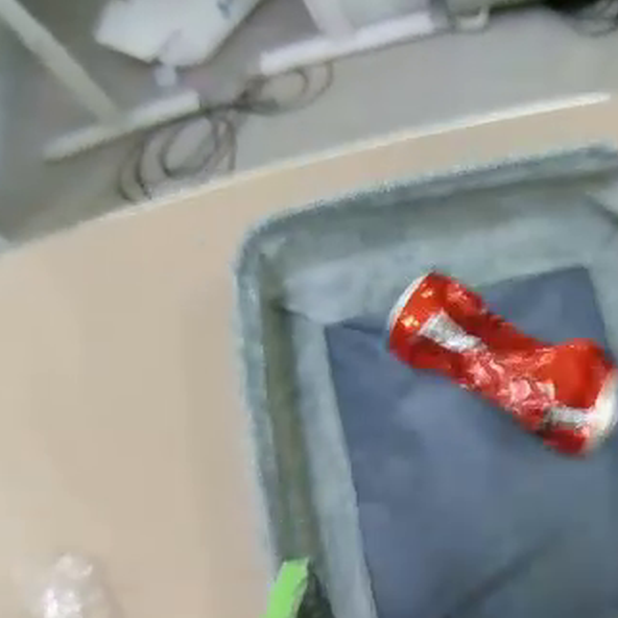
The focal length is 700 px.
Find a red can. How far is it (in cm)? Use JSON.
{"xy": [505, 367], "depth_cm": 35.4}
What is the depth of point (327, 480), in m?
0.395
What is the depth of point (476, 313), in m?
0.366
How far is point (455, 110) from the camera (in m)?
1.404
